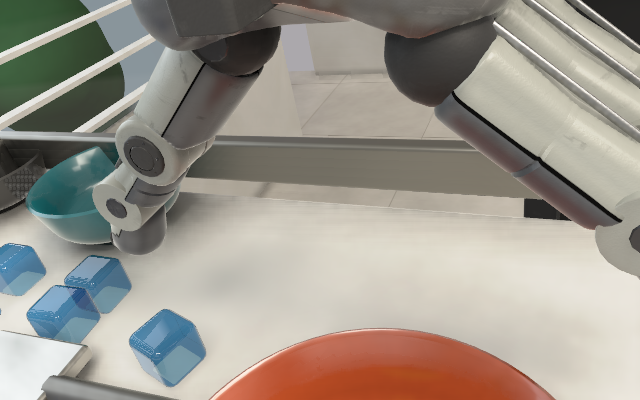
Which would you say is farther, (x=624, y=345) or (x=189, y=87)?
(x=624, y=345)

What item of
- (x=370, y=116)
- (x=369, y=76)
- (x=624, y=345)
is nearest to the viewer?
(x=624, y=345)

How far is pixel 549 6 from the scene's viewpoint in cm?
15.6

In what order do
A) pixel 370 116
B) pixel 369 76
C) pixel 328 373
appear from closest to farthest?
pixel 328 373, pixel 370 116, pixel 369 76

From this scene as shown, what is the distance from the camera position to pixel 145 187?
0.216 m

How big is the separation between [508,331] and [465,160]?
10.7 centimetres

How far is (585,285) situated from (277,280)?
175mm

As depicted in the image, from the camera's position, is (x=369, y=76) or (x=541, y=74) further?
(x=369, y=76)

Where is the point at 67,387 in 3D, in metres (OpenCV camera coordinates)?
(-0.128, 0.095, 0.270)

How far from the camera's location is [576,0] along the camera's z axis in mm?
158

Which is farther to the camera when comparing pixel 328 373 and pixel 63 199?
pixel 63 199

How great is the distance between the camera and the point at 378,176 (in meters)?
0.356

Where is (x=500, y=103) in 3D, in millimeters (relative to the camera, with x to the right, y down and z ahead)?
(38, -20, 112)

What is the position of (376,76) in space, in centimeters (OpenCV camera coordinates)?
(31.1, -68.0, 293.1)

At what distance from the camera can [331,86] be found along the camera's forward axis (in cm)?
293.1

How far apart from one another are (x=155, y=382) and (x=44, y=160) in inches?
11.58

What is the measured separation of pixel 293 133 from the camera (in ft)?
7.705

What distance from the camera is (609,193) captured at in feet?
0.374

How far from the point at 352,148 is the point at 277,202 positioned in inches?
3.37

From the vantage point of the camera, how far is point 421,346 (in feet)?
0.693

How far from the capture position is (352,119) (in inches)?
99.73

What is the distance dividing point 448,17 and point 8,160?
0.506 metres

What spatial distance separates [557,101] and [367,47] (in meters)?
2.906
